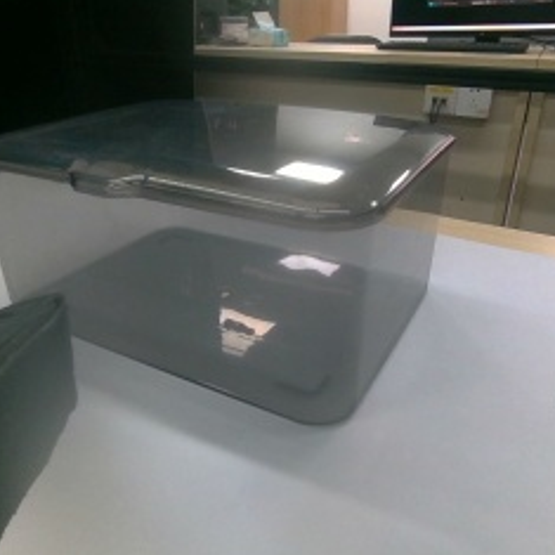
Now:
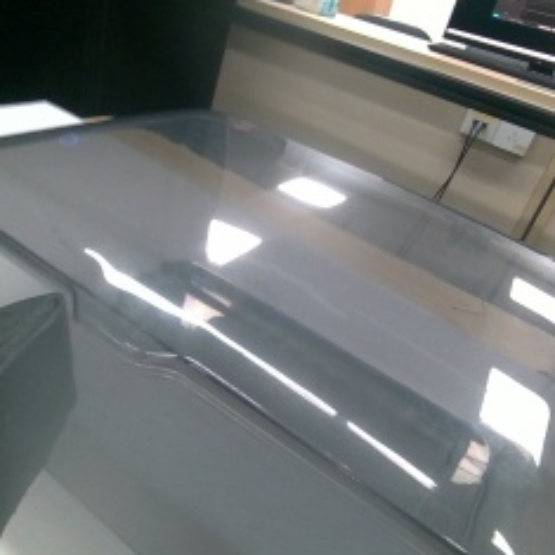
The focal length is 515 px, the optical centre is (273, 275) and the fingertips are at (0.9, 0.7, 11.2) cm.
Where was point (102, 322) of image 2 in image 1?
[88, 181]
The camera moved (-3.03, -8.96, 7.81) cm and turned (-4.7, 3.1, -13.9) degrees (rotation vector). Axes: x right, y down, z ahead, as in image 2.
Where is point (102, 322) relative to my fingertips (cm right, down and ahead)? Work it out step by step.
In image 1: (88, 181)
Lens distortion: small
Without the rotation = (88, 181) rotated by (4.7, -3.1, 13.9) degrees = (86, 87)
Shift in y = 87 - 322 = -235 px
Pixels from centre = 87 - 275 = -188 px
Depth = (focal length × move down - pixels from centre × move ahead) / shift = (515 × (-8.96) - (-188) × 7.81) / (-235) = (-4614.4 - (-1468.28)) / (-235) = -3146.12 / (-235) = 13.4 cm
Right of the camera = (x - centre x) × depth / focal length = (102 - 273) × 13.4 / 515 = -4.4 cm
Down from the camera = (y - centre y) × depth / focal length = (322 - 275) × 13.4 / 515 = 1.2 cm
Offset = (right, down, depth) - fingertips = (-4.4, 1.2, 13.4) - (0.9, 0.7, 11.2) = (-5.3, 0.5, 2.2) cm
Would closing now pinch that exact spot? no
